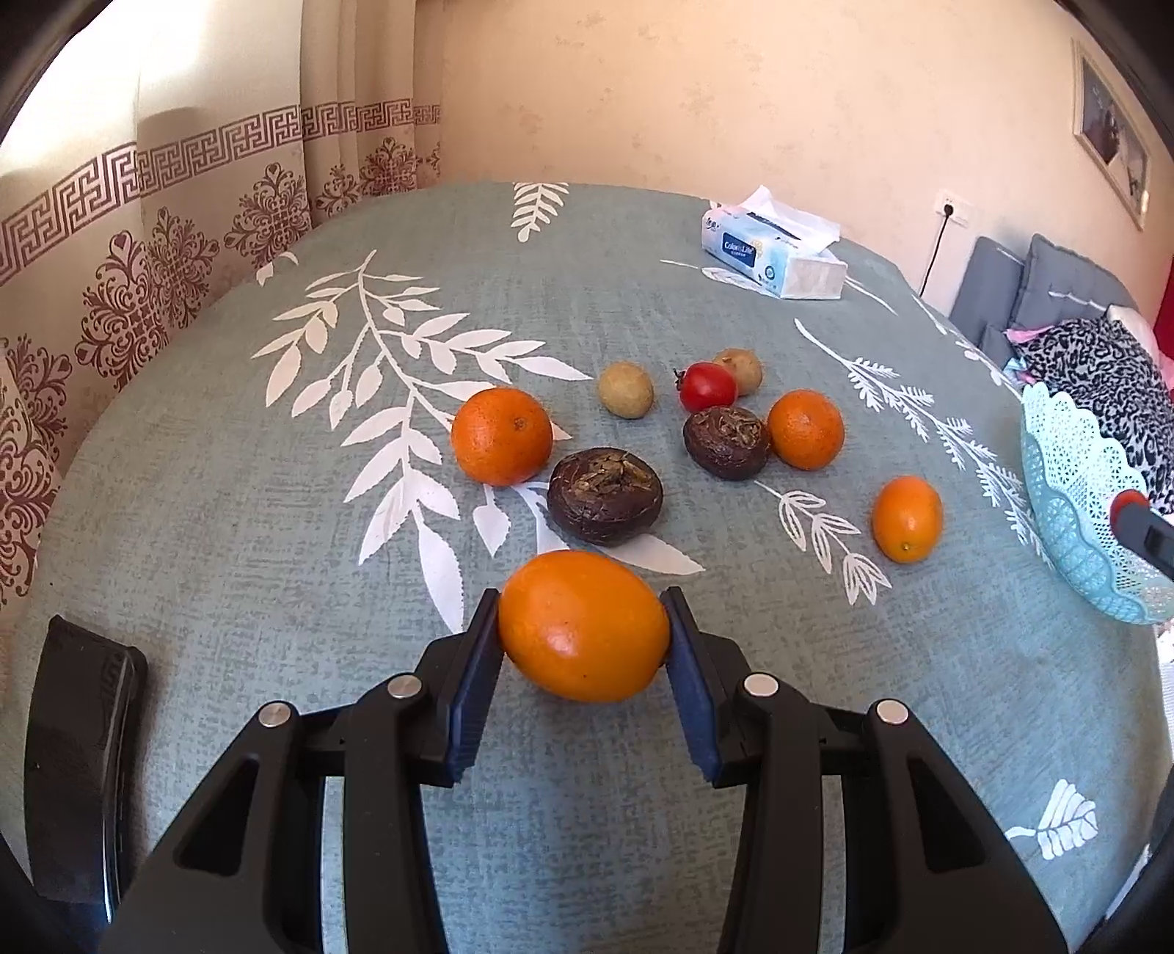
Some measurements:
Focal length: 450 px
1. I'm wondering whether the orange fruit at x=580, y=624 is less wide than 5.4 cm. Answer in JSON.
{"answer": true}
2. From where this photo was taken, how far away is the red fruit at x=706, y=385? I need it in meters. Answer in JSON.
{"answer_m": 0.208}
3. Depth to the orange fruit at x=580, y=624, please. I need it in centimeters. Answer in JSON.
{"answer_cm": 9.6}
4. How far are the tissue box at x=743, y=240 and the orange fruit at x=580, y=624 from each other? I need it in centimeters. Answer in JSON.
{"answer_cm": 38.7}
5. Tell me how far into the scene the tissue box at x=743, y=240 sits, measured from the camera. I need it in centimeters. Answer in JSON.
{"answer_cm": 34.9}
